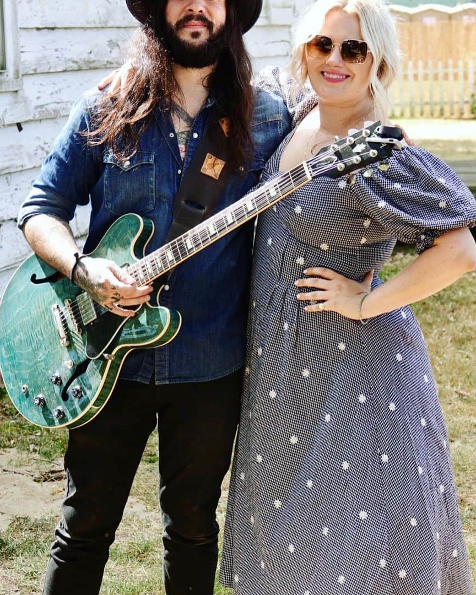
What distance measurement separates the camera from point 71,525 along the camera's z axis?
2.68m

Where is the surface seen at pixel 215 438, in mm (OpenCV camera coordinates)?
(-60, 381, 2682)

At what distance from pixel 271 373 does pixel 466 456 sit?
8.38ft

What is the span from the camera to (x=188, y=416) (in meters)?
2.67

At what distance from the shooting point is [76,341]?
2691 millimetres

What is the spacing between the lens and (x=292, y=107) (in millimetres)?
2833

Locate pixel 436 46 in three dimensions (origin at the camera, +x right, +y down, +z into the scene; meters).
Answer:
(4.86, -6.14, 24.42)

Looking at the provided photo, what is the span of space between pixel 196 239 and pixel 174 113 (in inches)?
15.9

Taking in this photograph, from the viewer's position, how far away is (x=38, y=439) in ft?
16.2

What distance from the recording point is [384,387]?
8.11ft

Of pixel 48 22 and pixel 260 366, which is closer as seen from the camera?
pixel 260 366

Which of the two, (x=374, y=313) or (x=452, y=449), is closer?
(x=374, y=313)

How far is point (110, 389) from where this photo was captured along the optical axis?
2.59 m

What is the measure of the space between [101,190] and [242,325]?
0.53 m

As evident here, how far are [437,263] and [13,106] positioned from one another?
3.54 metres

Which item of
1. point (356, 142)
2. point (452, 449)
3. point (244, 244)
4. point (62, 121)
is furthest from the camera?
point (62, 121)

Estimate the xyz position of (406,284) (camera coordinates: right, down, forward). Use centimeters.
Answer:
(40, -3, 239)

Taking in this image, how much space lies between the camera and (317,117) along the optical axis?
8.74 feet

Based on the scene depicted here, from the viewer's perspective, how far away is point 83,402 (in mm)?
2607

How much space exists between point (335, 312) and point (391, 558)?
612 millimetres

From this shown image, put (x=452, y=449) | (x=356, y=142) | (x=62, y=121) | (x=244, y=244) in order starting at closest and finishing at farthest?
(x=356, y=142), (x=244, y=244), (x=452, y=449), (x=62, y=121)

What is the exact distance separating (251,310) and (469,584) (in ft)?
2.99
